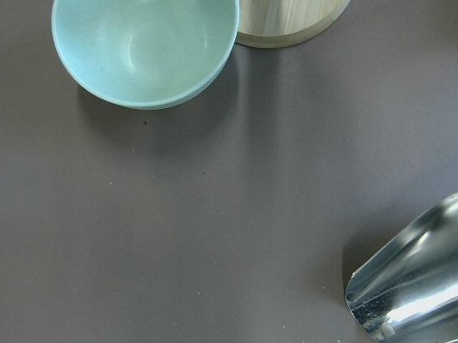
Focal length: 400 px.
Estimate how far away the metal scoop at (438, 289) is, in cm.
30.2
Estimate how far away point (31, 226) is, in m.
0.333
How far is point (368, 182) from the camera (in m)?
0.322
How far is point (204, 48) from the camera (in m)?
0.326
